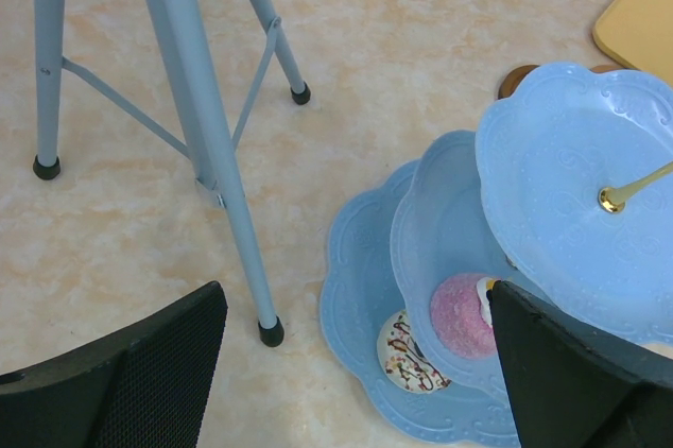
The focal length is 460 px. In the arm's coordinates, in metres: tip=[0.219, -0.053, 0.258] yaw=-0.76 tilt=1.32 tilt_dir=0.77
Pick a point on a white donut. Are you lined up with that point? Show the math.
White donut: pixel (411, 372)
Spot straight below the gripper: (309, 389)
Error right in the picture ≈ 0.077 m
Error up in the picture ≈ 0.011 m
Picture right, in the arm's axes = (cos(yaw), sin(yaw)) = (cos(-0.76), sin(-0.76)) = (0.725, -0.689)
Picture up, in the arm's axes = (-sin(yaw), cos(yaw)) = (0.689, 0.725)
Move = error right × picture right + error up × picture up = 0.077 × (0.725, -0.689) + 0.011 × (0.689, 0.725) = (0.063, -0.045) m
New position = tip + move = (0.219, -0.053) + (0.063, -0.045) = (0.282, -0.098) m
Length of the move = √(0.063² + (-0.045)²) = 0.077 m
Lined up (within 0.02 m)? 0.077 ≥ 0.02, so no
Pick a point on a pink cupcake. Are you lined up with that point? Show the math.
Pink cupcake: pixel (461, 310)
Spot straight below the gripper: (309, 389)
Error right in the picture ≈ 0.083 m
Error up in the picture ≈ 0.032 m
Picture right, in the arm's axes = (cos(yaw), sin(yaw)) = (cos(-0.76), sin(-0.76)) = (0.725, -0.689)
Picture up, in the arm's axes = (-sin(yaw), cos(yaw)) = (0.689, 0.725)
Move = error right × picture right + error up × picture up = 0.083 × (0.725, -0.689) + 0.032 × (0.689, 0.725) = (0.082, -0.034) m
New position = tip + move = (0.219, -0.053) + (0.082, -0.034) = (0.301, -0.087) m
Length of the move = √(0.082² + (-0.034)²) = 0.089 m
Lined up (within 0.02 m)? 0.089 ≥ 0.02, so no
